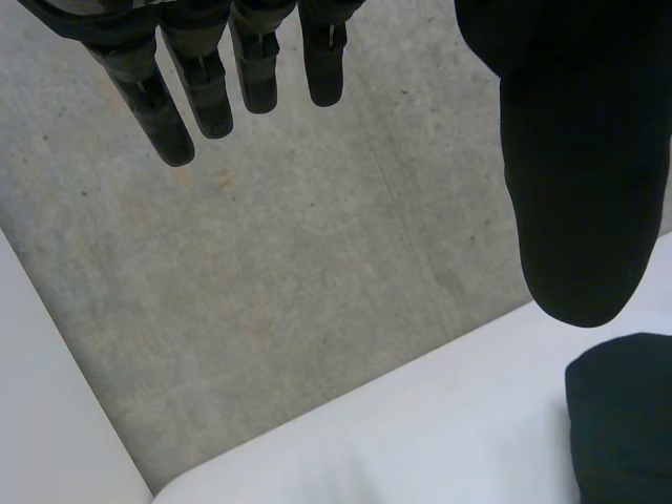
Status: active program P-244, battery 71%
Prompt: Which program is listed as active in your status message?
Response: P-244

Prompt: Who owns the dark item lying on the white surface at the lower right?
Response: I can't tell who owns it from the photo.

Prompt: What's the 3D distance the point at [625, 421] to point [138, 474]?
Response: Roughly 67.0 cm.

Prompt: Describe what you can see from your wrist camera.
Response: Black robotic fingers reach in from the top of the view, above a grey, speckled concrete-like floor. White surfaces run along the lower right and the left side, and a dark item rests on the white surface at the lower right.

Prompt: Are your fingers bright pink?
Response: No, they're black.

